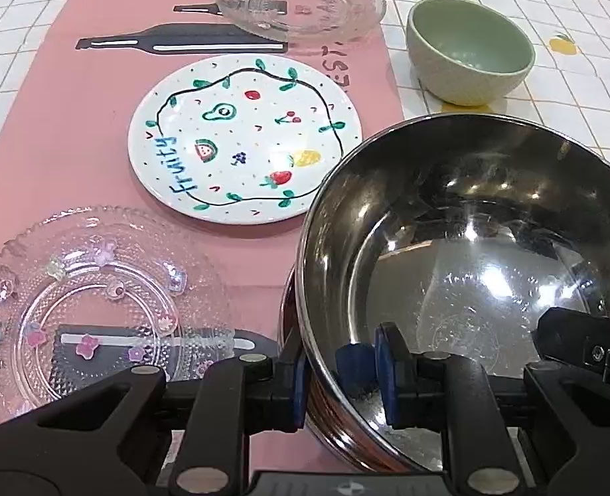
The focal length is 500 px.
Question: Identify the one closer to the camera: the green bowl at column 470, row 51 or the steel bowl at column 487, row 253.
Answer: steel bowl

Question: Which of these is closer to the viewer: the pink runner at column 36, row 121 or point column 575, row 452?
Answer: point column 575, row 452

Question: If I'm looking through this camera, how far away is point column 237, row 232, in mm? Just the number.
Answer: 280

